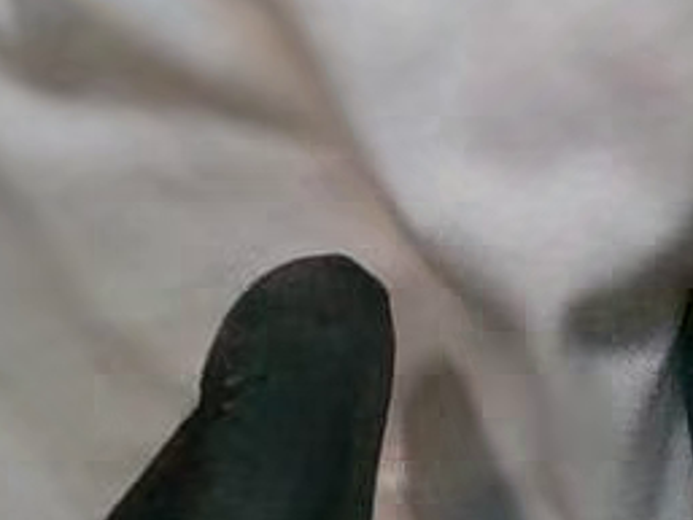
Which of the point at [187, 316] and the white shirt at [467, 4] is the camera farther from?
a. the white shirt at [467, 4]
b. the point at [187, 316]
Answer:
b
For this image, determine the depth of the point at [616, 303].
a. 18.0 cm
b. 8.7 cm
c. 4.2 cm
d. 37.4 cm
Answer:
b
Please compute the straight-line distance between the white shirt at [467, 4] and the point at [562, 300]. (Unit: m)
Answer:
0.027 m
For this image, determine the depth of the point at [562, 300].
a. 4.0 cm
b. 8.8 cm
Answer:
b
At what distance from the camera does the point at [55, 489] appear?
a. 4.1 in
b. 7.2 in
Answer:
b
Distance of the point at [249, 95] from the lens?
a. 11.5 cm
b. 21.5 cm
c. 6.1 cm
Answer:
a
